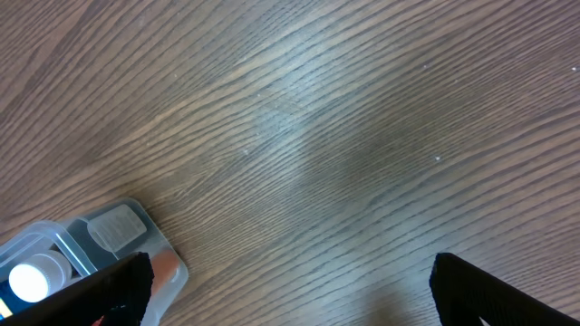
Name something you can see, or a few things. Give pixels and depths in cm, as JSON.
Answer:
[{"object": "bottle cap", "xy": [26, 281], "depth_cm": 20.3}]

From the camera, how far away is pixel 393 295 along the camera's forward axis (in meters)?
0.29

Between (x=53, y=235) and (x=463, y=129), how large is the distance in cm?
33.7

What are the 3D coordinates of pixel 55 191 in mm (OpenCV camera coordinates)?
(-259, 33, 325)

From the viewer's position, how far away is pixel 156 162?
297 mm

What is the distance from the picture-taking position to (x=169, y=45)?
269mm

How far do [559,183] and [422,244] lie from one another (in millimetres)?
120

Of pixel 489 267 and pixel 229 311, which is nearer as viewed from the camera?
pixel 489 267

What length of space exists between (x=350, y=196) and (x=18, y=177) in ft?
1.20

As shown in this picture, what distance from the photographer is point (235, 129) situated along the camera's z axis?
276 millimetres

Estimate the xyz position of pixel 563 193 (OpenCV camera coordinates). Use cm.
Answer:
(23.0, 2.6, 24.2)

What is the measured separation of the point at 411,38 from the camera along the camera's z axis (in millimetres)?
236

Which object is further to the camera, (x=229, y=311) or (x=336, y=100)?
(x=229, y=311)

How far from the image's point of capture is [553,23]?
21.8cm

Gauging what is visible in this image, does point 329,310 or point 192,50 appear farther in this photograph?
point 329,310

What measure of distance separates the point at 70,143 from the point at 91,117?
41 mm

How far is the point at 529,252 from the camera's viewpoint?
0.843 feet

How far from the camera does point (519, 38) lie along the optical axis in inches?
8.80
